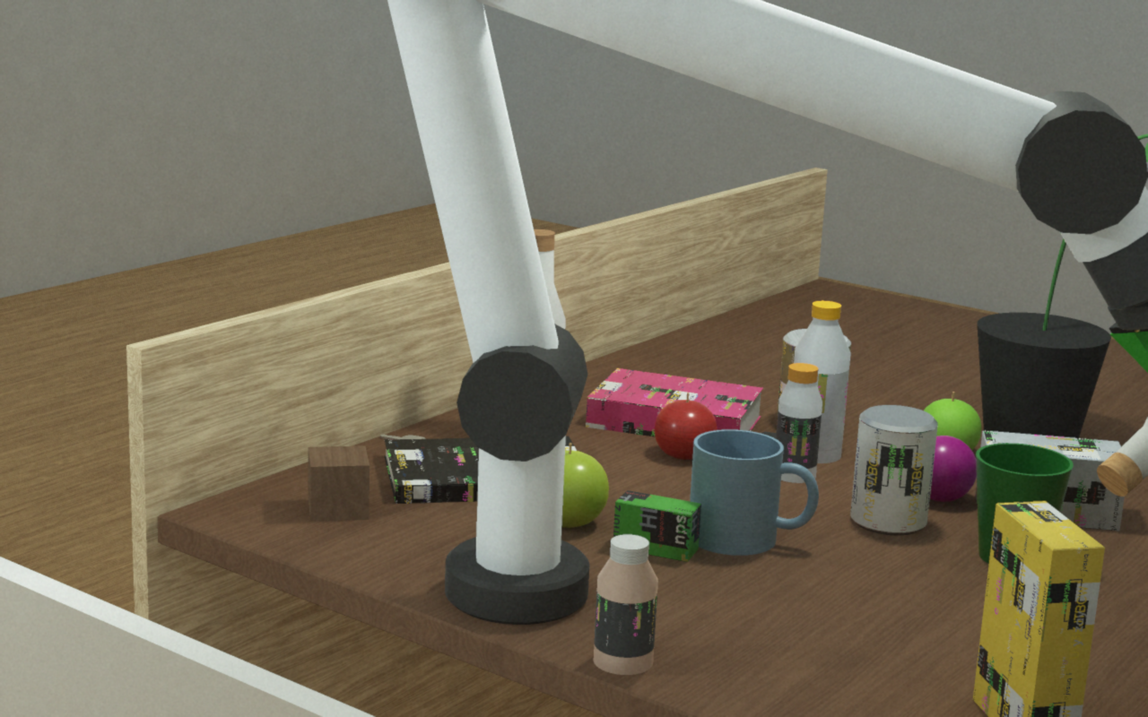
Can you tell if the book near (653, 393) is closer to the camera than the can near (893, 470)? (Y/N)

N

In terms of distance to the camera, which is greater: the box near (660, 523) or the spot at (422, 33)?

box near (660, 523)

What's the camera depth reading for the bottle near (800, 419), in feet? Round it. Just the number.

6

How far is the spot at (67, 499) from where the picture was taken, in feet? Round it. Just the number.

11

